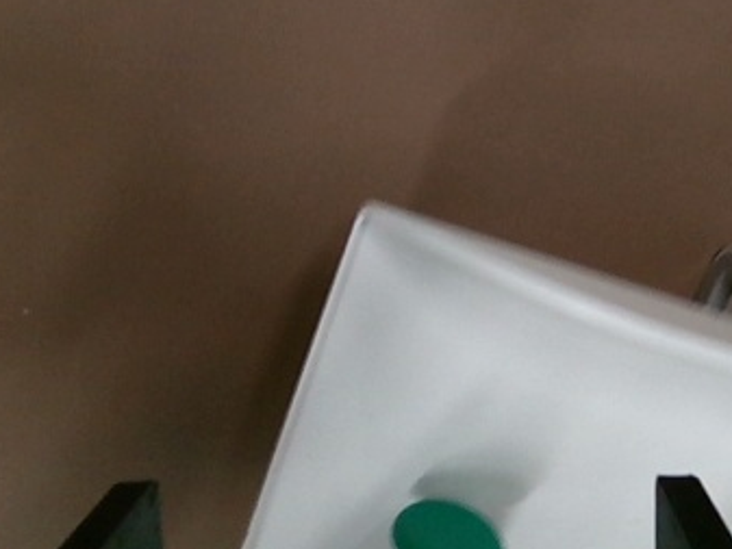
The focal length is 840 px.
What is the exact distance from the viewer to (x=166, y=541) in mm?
391

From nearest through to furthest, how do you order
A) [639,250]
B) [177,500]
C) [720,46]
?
1. [720,46]
2. [639,250]
3. [177,500]

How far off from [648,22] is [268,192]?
17.0 cm

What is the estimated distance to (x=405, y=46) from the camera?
327 millimetres

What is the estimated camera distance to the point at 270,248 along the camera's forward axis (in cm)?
35.0

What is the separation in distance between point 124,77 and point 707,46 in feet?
0.767

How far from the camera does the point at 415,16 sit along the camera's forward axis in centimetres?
32.3

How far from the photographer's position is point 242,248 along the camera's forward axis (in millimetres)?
350

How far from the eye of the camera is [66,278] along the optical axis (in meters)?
0.351

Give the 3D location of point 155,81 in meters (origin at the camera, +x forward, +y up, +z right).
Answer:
(0.328, 0.075, -0.080)

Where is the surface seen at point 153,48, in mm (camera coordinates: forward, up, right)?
(325, 87, -81)

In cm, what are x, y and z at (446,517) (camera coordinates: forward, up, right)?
(31.4, -8.8, 3.0)

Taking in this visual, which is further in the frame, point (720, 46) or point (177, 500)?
point (177, 500)

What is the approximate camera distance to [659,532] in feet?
0.475

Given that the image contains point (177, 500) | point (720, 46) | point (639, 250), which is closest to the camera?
point (720, 46)

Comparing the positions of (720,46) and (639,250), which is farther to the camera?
(639,250)

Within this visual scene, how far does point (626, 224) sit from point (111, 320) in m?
0.218

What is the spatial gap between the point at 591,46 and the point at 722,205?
0.304ft

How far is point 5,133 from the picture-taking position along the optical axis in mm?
332

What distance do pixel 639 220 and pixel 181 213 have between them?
0.191 metres

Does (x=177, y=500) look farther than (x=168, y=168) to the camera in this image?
Yes

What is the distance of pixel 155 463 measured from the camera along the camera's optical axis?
379 mm
